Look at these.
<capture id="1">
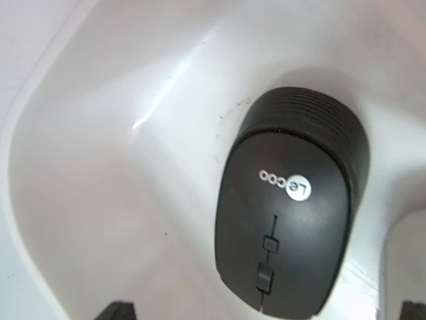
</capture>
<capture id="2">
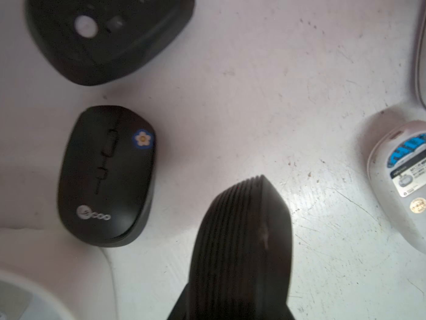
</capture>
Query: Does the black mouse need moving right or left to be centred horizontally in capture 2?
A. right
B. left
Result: A. right
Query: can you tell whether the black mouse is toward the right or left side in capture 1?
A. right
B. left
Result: A. right
